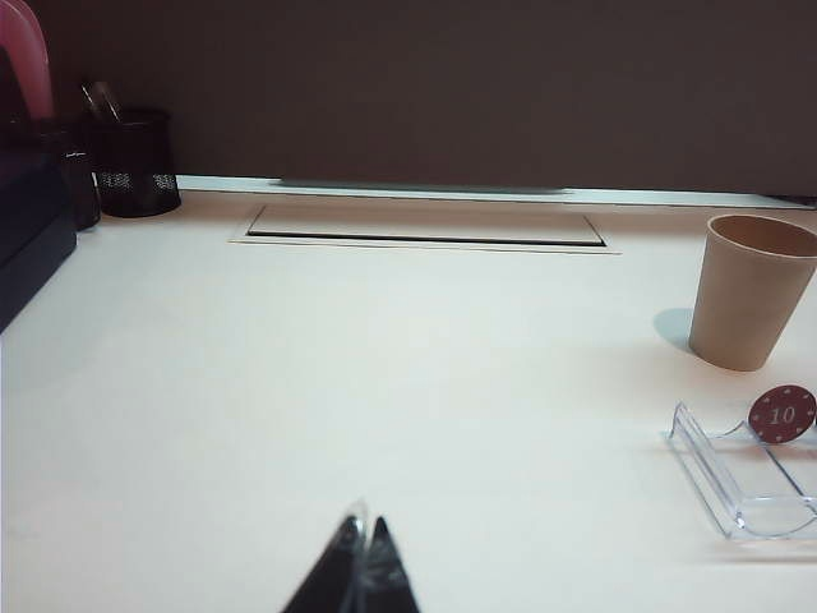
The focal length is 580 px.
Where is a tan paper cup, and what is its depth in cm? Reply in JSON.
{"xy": [758, 258], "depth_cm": 36.2}
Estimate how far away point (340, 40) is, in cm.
60.6
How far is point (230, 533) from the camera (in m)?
0.276
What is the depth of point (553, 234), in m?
0.622
